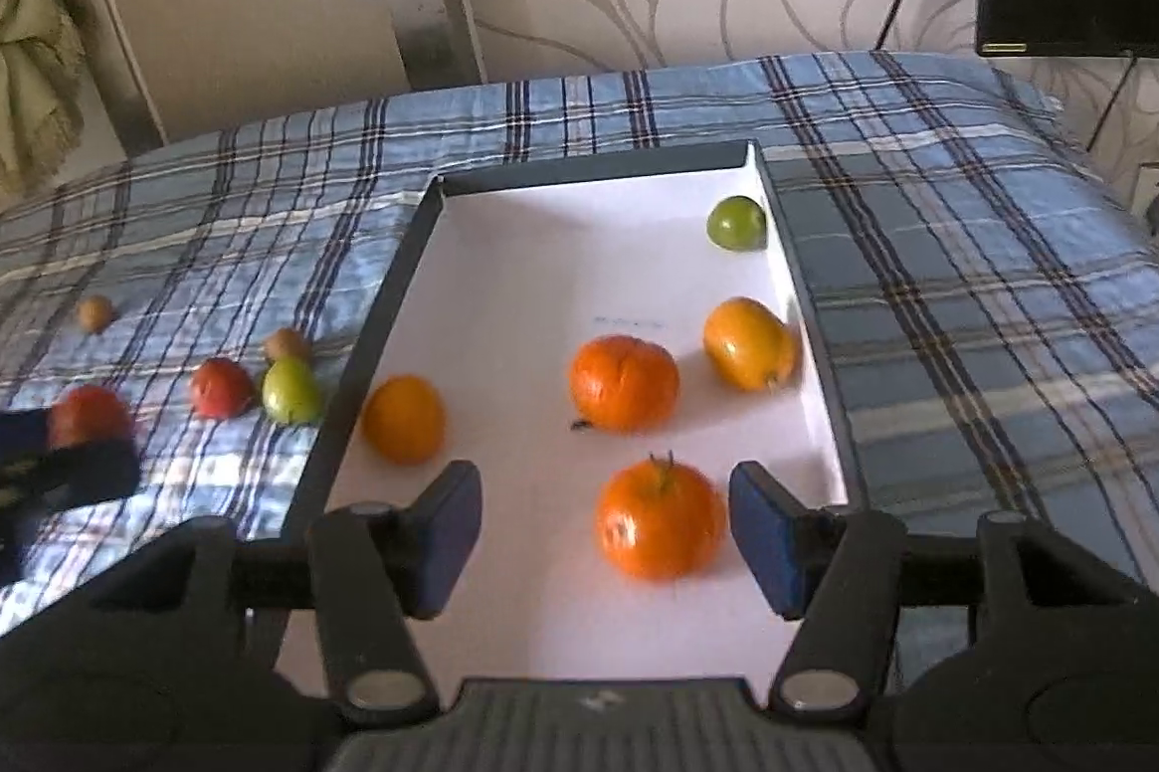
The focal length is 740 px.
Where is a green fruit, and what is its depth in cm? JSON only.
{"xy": [735, 224], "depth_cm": 34.8}
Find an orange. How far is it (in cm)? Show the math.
Position in the image: (659, 519)
Opposite edges: (656, 455), (663, 582)
Apparent size = sqrt((663 - 656)**2 + (582 - 455)**2) = 127 px
Physical size ~ 3.8 cm
Distance from the camera = focal length * physical size / apparent size = 740 * 3.8 / 127 = 22.1 cm
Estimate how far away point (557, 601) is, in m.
0.220
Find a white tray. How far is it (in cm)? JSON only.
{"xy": [514, 612], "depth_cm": 21.9}
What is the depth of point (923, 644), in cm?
17.1
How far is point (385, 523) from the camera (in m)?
0.090
